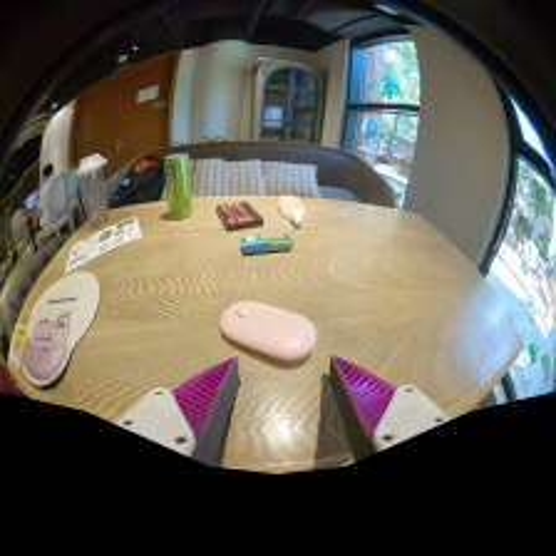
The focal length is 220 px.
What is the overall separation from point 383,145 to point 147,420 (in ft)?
6.920

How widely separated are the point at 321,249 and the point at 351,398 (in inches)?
12.39

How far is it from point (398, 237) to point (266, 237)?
1.104 feet

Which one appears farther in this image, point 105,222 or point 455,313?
point 105,222

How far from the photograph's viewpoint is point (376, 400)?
8.8cm

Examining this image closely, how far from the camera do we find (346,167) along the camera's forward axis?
1336 millimetres

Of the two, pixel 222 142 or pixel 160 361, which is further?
pixel 222 142

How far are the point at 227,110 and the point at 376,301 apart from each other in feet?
9.345

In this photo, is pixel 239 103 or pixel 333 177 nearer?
pixel 333 177

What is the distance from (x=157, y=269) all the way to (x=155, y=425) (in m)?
0.295

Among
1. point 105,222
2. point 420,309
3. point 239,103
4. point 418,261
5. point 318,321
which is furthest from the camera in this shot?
point 239,103

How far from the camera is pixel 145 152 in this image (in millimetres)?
2171

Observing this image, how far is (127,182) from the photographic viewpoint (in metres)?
1.084

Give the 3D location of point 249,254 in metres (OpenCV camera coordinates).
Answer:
(-0.048, -0.038, 0.358)

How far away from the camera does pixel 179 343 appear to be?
0.707ft

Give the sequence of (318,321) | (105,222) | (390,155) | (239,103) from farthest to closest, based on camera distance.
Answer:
1. (239,103)
2. (390,155)
3. (105,222)
4. (318,321)

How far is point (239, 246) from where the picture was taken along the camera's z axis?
0.375m

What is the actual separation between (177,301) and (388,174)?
188.6cm

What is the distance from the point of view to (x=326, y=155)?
1.325 metres

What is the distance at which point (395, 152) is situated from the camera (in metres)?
1.352

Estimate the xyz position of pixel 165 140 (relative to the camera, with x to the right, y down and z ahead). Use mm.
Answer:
(-1525, -1846, 2173)

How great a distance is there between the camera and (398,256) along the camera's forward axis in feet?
1.297

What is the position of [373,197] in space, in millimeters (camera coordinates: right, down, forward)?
(560, -472, 1132)
